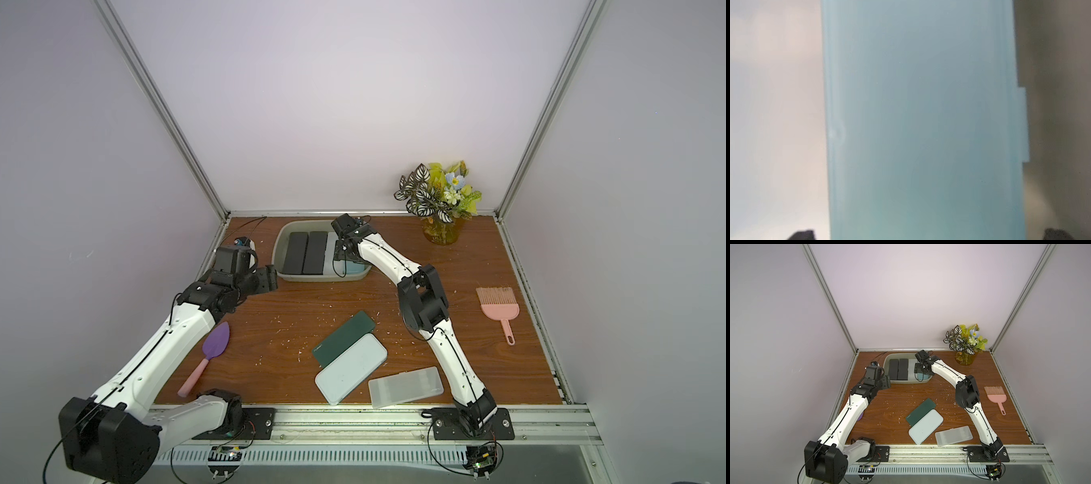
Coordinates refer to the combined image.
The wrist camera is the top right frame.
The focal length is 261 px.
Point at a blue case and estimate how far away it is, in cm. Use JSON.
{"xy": [918, 86], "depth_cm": 9.8}
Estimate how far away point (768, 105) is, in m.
0.129
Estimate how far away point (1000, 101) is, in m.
0.095
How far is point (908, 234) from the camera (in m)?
0.096
